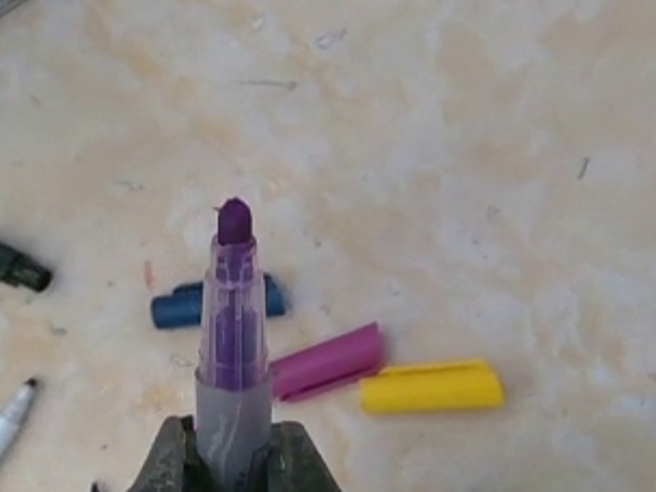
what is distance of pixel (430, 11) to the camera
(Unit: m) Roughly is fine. Pixel (430, 11) sits about 0.28 m away.
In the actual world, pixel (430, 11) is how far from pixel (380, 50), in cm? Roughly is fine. About 2 cm apart.
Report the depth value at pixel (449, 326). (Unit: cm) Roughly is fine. Close to 26 cm.
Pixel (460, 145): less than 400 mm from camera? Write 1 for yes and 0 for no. 1
